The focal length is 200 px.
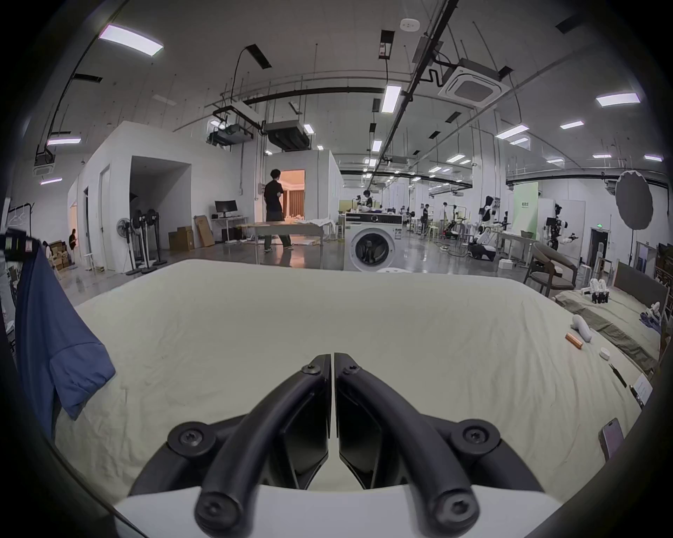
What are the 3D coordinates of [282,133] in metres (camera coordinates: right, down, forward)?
(-1.612, -4.033, 4.867)

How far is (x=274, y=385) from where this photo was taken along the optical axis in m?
0.286

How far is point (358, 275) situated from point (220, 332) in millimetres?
606

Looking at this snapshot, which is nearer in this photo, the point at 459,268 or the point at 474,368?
the point at 474,368

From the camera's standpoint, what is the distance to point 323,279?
31.74 inches

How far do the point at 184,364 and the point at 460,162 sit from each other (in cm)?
948.8

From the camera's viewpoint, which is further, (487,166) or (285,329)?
(487,166)

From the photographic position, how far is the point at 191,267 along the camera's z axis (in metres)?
0.901

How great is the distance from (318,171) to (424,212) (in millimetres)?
4192

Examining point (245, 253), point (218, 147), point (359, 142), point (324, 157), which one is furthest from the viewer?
point (359, 142)

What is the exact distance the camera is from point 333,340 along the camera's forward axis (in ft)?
1.375

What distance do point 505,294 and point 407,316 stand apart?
20.76 inches

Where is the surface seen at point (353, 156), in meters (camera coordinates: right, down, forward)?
(0.736, -4.891, 7.739)

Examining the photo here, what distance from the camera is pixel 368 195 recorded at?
6727mm

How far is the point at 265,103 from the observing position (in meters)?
4.903

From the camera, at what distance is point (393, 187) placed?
708.1 cm

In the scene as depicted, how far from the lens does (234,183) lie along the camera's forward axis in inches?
230.69

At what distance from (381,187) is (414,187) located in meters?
1.295

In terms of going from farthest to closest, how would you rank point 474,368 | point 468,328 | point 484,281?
point 484,281, point 468,328, point 474,368

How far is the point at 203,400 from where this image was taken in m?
0.225

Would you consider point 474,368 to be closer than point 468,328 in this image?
Yes

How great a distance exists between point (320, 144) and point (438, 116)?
522.7 cm

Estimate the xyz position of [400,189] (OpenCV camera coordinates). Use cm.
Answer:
(245.8, -310.5, 710.2)
